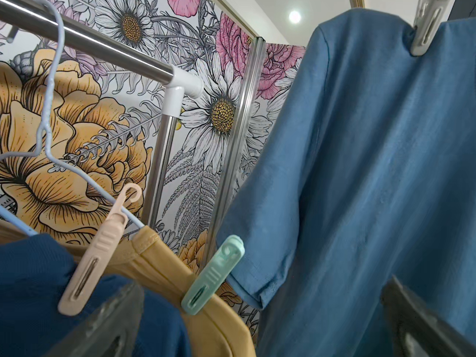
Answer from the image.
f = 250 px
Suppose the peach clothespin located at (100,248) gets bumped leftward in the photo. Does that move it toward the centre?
No
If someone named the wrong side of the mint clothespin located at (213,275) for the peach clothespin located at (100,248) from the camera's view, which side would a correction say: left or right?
Left
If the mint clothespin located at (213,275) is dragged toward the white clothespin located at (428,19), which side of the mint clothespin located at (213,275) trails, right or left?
Left
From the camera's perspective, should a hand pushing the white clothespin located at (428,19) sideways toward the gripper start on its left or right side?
Right
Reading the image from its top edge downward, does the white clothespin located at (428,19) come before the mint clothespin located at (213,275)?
Yes
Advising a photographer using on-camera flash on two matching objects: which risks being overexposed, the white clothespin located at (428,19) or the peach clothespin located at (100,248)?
The peach clothespin
